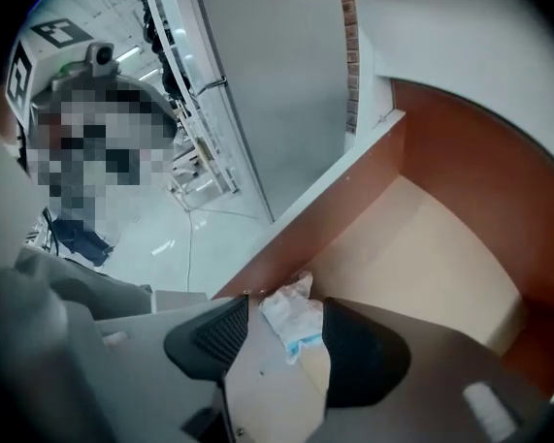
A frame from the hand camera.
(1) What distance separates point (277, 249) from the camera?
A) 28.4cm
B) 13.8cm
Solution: B)
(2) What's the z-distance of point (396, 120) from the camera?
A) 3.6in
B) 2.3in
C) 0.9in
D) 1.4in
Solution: A)
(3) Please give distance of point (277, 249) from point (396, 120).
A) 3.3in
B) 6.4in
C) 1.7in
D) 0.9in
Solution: B)
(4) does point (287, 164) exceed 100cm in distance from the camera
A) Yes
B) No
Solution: B)
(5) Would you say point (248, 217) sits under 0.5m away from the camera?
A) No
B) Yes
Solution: A)
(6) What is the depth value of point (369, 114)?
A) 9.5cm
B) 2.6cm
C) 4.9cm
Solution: A)
